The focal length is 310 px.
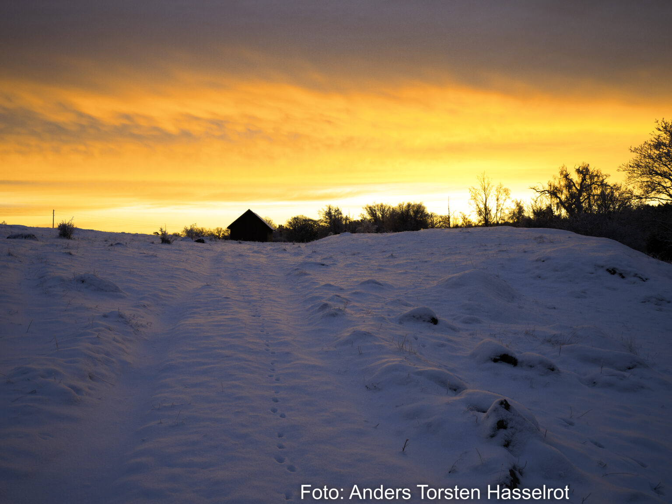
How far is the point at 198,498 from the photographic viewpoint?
118 inches

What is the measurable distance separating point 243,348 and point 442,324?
529cm

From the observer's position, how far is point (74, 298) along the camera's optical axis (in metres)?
8.00

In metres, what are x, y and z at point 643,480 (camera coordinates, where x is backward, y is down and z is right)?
(-3.58, 2.62, 3.52)

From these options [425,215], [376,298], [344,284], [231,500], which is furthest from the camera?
[425,215]

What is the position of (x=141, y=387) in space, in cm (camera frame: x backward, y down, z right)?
(-514, 223, -319)

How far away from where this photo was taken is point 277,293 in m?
12.0

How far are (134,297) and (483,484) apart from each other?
9854 mm

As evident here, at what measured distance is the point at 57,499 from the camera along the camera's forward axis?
114 inches

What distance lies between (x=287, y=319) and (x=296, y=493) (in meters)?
5.96

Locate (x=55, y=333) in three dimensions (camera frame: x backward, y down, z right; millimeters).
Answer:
(-6094, 1593, -5465)

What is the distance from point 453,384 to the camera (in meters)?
5.27

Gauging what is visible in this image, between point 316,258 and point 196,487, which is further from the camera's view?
point 316,258

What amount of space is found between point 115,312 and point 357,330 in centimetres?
590

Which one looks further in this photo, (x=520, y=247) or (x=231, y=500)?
(x=520, y=247)

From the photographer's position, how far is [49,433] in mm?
3682

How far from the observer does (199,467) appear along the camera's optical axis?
3396mm

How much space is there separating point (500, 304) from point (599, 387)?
15.0 ft

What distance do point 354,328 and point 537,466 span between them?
4511mm

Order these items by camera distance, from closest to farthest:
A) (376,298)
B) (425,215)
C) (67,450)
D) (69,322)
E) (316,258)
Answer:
1. (67,450)
2. (69,322)
3. (376,298)
4. (316,258)
5. (425,215)

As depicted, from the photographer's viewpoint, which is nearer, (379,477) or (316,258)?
(379,477)

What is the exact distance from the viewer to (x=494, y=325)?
8906 millimetres

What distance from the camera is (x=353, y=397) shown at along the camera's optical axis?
16.7 ft
